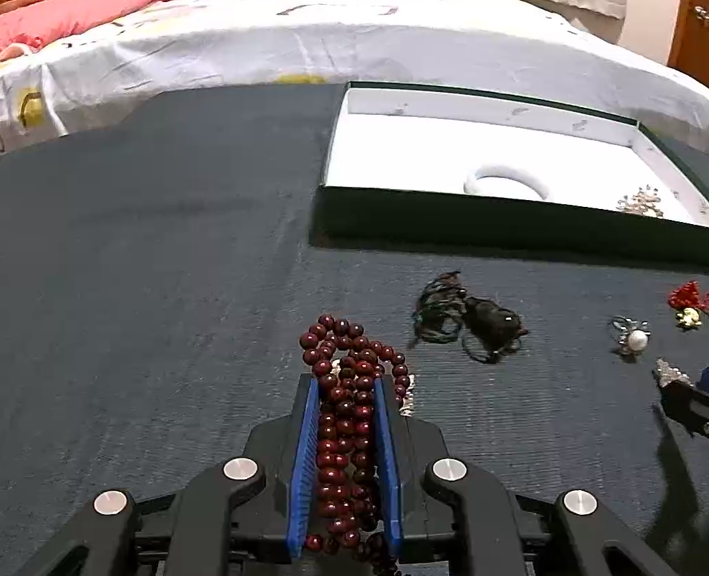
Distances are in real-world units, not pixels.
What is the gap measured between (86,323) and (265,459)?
177 mm

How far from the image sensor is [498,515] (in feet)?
0.20

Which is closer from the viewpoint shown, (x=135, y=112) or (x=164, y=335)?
(x=164, y=335)

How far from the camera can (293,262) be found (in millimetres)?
238

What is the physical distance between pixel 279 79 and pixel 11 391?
0.54 m

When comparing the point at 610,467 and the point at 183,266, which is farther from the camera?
the point at 183,266

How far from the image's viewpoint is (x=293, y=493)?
70 mm

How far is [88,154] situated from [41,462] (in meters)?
0.32

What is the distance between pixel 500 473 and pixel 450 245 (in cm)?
14.2

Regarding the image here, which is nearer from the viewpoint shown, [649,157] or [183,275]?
[183,275]

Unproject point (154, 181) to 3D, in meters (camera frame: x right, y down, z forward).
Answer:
(-0.159, -0.084, 0.303)

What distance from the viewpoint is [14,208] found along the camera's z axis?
28.7 centimetres

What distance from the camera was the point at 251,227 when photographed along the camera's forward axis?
26.1 cm

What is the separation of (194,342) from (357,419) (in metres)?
0.12

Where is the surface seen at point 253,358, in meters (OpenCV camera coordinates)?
(-0.046, 0.033, 0.190)

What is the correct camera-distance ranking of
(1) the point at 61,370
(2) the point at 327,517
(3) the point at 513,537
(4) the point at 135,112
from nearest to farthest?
(3) the point at 513,537 → (2) the point at 327,517 → (1) the point at 61,370 → (4) the point at 135,112

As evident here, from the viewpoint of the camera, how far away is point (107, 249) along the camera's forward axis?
0.799 feet

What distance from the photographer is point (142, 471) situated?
14.5 cm

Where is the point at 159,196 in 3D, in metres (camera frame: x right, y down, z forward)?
(-0.146, -0.069, 0.288)

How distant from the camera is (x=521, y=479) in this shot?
149 mm

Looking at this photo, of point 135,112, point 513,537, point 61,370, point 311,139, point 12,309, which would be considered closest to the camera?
point 513,537

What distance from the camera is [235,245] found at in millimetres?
248

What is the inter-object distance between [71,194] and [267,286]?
0.723 feet
